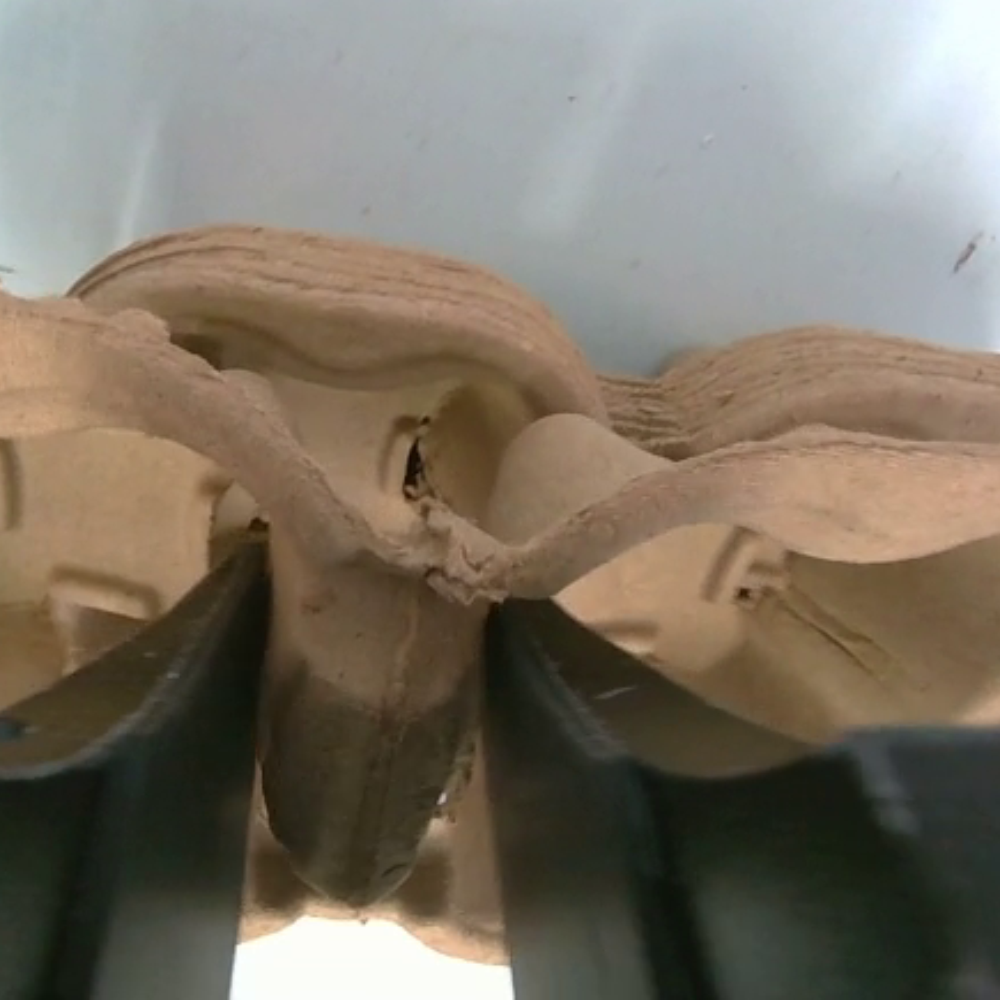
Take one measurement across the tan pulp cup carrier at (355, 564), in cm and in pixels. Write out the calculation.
Physical size ~ 9.6 cm
Endpoints: (320, 912), (387, 248)
Size in pixels = sqrt((387 - 320)**2 + (912 - 248)**2) = 667 px
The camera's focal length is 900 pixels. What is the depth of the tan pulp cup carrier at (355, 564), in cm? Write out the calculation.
Depth = focal length * physical size / size in pixels = 900 * 9.6 / 667 = 13.0 cm
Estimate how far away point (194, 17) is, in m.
0.171
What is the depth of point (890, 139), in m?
0.185
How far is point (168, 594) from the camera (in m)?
0.157
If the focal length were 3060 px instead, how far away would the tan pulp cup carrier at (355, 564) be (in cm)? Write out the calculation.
Depth = focal length * physical size / size in pixels = 3060 * 9.6 / 667 = 44.0 cm
